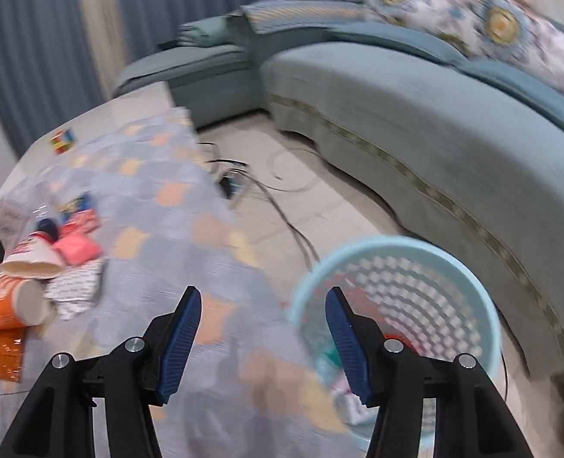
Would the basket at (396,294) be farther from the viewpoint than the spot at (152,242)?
yes

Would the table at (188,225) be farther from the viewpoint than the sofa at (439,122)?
no

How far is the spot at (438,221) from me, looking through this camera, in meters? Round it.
0.62 m or so.

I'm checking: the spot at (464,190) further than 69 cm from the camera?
no

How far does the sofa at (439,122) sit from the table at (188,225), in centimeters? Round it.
About 56 cm.

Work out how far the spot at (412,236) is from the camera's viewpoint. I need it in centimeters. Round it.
Roughly 74 cm.

